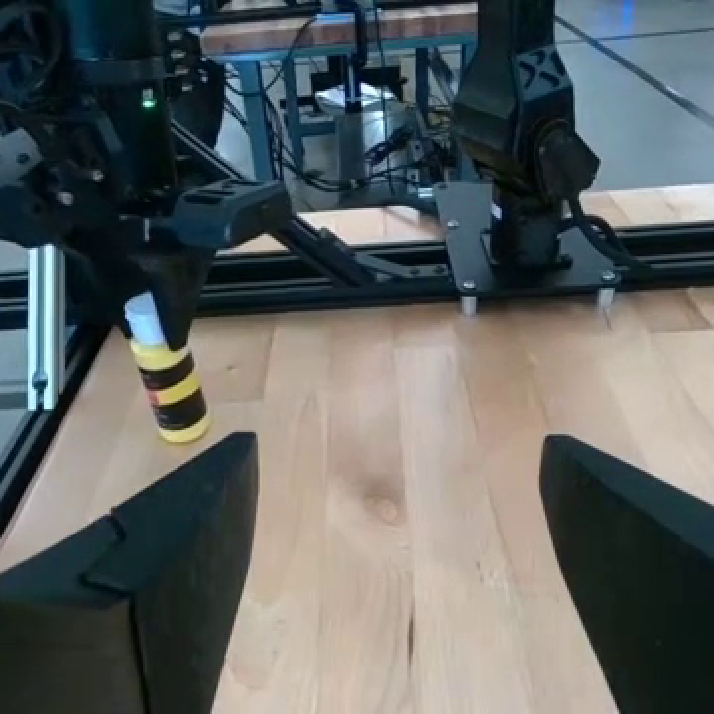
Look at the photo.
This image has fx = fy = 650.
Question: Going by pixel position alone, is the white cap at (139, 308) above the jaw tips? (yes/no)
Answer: yes

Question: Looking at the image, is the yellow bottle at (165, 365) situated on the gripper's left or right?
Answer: left

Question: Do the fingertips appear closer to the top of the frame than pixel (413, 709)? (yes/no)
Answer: yes

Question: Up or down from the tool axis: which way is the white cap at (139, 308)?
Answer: down

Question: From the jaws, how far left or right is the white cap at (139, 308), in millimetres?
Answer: left 130 mm

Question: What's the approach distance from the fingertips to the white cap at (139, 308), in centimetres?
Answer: around 26.1 cm

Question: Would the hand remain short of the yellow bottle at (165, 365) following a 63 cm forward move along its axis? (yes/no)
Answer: no

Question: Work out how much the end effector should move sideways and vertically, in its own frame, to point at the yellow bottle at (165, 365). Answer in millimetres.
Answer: left 119 mm; down 87 mm

